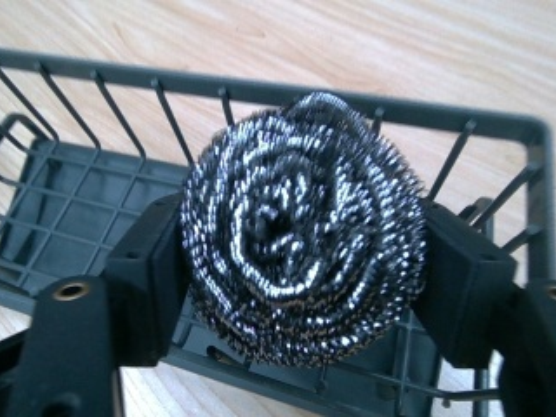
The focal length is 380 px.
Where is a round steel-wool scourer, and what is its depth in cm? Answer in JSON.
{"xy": [301, 211], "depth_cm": 7.3}
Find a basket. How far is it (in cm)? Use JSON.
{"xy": [61, 176], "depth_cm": 20.7}
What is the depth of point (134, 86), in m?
0.147
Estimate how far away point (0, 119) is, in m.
0.286
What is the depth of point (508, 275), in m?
0.068
